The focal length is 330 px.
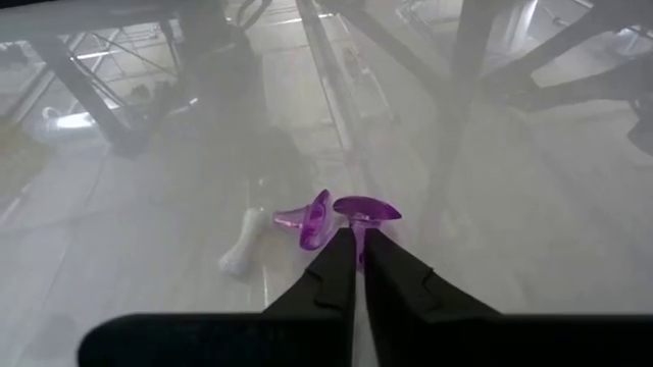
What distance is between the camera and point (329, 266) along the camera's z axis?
7.7 centimetres

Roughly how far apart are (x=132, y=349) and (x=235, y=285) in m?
0.105

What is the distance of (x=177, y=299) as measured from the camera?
134 millimetres

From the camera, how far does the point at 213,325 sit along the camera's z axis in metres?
0.035

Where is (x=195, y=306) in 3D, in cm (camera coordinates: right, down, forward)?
(-5.4, 4.8, 13.2)

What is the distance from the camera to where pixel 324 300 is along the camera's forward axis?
0.062m

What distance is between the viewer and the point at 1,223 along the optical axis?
164 millimetres

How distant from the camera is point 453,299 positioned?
63 millimetres

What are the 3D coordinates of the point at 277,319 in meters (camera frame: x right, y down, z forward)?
(-0.006, 0.014, 0.035)

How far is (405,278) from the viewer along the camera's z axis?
0.235 feet

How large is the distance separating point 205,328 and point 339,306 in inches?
1.16

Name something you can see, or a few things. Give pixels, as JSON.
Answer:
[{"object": "tiny purple trinket", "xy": [368, 212]}]

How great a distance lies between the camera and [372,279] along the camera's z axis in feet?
0.288

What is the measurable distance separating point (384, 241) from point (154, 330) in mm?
70
